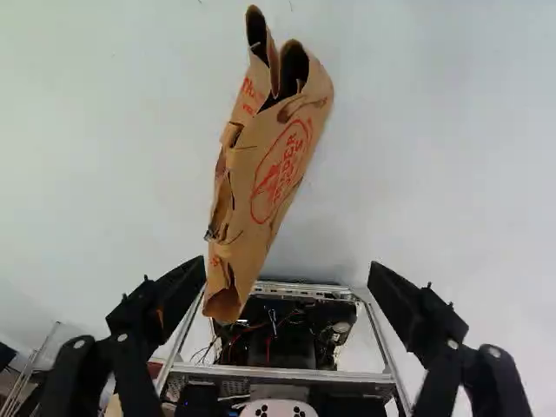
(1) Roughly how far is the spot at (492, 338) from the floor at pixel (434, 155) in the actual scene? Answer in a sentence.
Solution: The distance separating the spot at (492, 338) and the floor at pixel (434, 155) is roughly 41.2 inches.
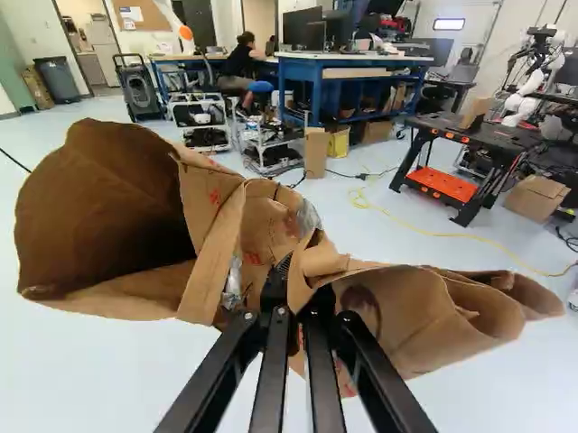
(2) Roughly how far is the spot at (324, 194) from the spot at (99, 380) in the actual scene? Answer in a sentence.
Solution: The distance separating the spot at (324, 194) and the spot at (99, 380) is roughly 69.1 inches.
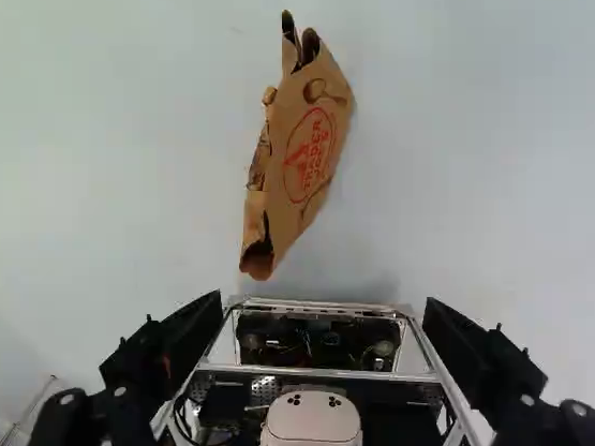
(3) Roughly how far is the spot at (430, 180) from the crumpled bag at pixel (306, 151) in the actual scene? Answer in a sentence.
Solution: The distance separating the spot at (430, 180) and the crumpled bag at pixel (306, 151) is roughly 15.1 inches.
